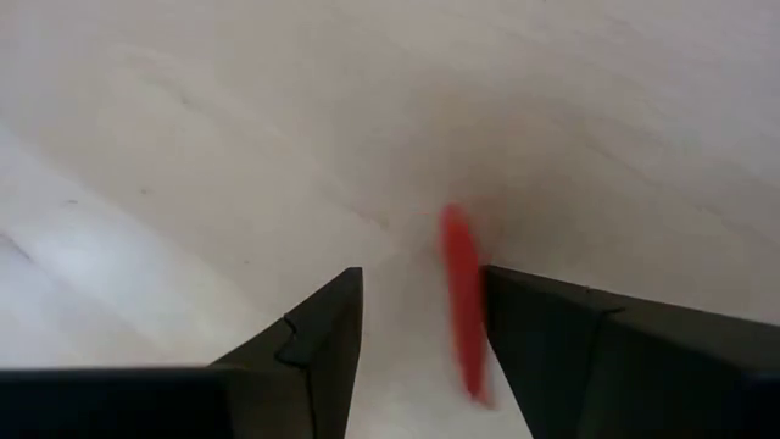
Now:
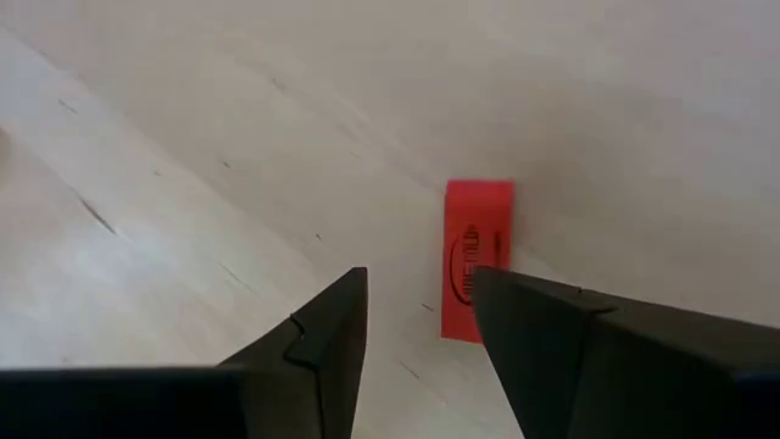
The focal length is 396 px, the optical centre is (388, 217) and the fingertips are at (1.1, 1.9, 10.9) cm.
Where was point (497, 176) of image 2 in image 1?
[439, 200]
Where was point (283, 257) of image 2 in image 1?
[208, 282]
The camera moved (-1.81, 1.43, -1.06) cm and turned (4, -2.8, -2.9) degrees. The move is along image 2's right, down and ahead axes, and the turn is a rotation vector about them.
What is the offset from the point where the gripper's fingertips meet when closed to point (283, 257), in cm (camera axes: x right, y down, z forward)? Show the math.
Match in image 1: (208, 282)
Lens distortion: small
Without the rotation = (208, 282) rotated by (-4, 2.8, 2.9) degrees = (225, 300)
Shift in x = 225 - 283 = -58 px
Pixels from centre = 225 - 388 = -163 px
Depth = (focal length * move right - pixels from centre * move ahead) / shift = (396 * (-1.81) - (-163) * (-1.06)) / (-58) = (-716.76 - 172.78) / (-58) = -889.54 / (-58) = 15.3 cm
Right of the camera = (x - centre x) * depth / focal length = (283 - 388) * 15.3 / 396 = -4.1 cm
Down from the camera = (y - centre y) * depth / focal length = (257 - 217) * 15.3 / 396 = 1.5 cm
Offset = (right, down, depth) - fingertips = (-4.1, 1.5, 15.3) - (1.1, 1.9, 10.9) = (-5.2, -0.4, 4.4) cm
Is that point where the fingertips would close? no
